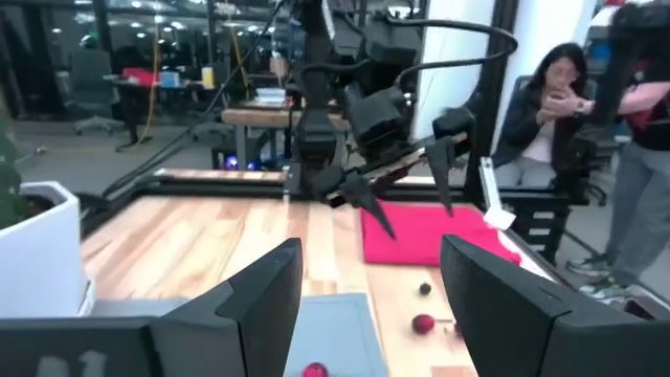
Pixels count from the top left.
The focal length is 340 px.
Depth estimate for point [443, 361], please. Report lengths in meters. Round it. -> 0.35 m
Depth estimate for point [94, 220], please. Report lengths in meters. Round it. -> 0.57 m
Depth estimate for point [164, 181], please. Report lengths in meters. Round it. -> 0.76 m
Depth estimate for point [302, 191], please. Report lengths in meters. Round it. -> 0.74 m
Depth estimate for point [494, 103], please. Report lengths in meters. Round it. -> 0.70 m
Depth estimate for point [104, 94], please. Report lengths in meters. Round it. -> 4.41 m
